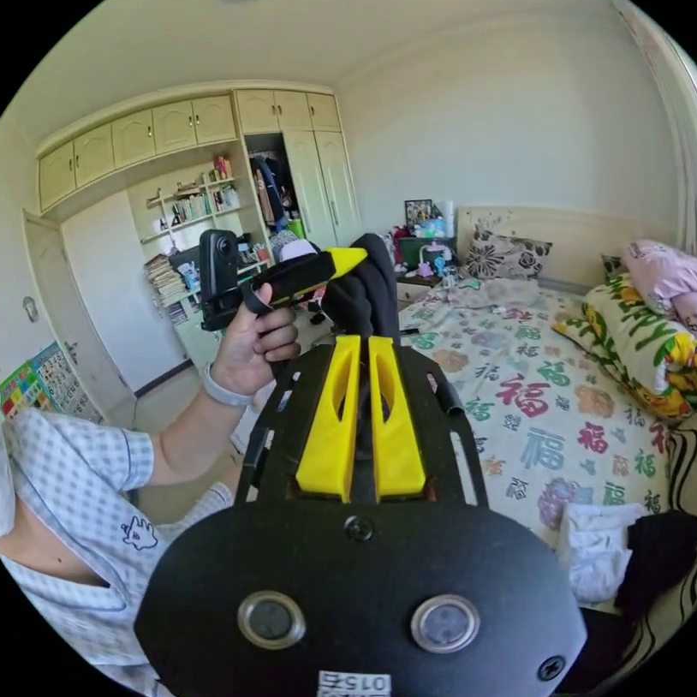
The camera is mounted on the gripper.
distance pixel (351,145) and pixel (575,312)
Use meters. 2.464 m
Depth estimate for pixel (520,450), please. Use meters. 0.510 m
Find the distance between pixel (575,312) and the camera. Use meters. 0.924 m
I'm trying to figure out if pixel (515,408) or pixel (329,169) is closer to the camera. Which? pixel (515,408)
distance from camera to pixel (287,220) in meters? 2.017 m
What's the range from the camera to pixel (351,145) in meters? 1.946 m
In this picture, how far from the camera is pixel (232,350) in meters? 0.224 m
